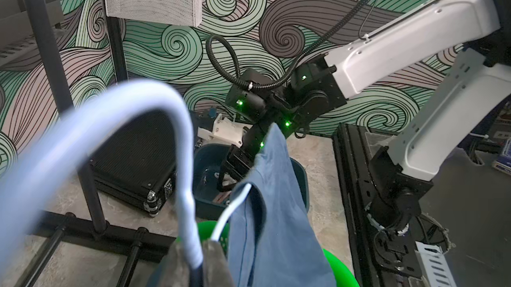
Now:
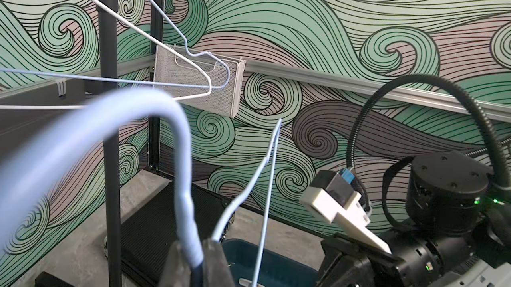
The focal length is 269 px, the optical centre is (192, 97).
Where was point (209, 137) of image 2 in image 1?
[177, 56]
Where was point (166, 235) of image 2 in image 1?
[141, 151]
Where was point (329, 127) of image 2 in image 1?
[295, 23]
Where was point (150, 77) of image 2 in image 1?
out of view
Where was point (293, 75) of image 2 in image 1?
out of view
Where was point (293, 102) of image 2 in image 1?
[258, 1]
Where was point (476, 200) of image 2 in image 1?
moved
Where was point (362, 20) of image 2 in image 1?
out of view
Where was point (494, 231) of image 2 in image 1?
moved
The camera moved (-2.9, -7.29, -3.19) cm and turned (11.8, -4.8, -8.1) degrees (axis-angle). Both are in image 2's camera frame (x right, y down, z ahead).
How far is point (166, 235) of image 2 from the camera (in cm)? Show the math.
In image 1: (141, 151)
Lens distortion: small, but non-square pixels can throw off triangulation
Estimated depth ≈ 64.5 cm
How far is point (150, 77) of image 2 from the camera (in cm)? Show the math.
In image 1: out of view, so can't triangulate
Estimated depth ≈ 92.7 cm
